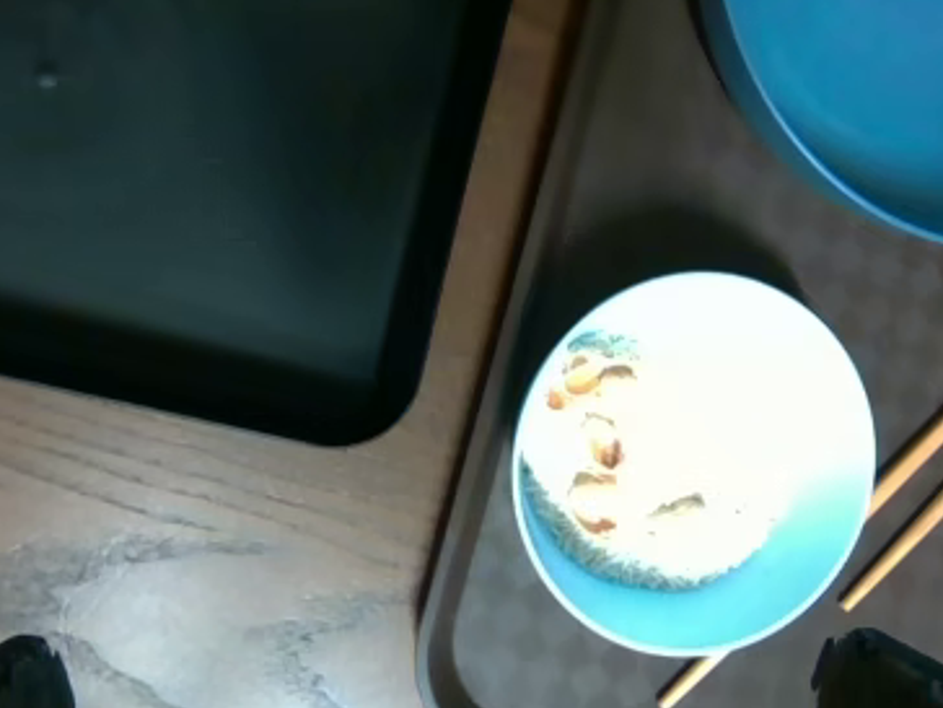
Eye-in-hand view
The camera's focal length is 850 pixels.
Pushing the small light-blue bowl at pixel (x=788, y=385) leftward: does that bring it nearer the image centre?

yes

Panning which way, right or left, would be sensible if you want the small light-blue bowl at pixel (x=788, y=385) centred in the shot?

right

